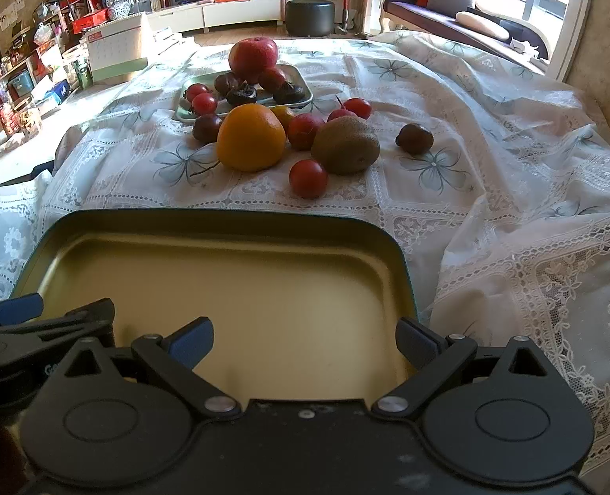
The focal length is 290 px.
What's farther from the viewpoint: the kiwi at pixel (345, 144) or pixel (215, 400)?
The kiwi at pixel (345, 144).
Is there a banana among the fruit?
No, there isn't.
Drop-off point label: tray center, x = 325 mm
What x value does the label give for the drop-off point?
325 mm
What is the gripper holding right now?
Nothing, its jaws are empty.
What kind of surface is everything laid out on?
Everything sits on a white cloth with lacy trim and embroidered flowers.
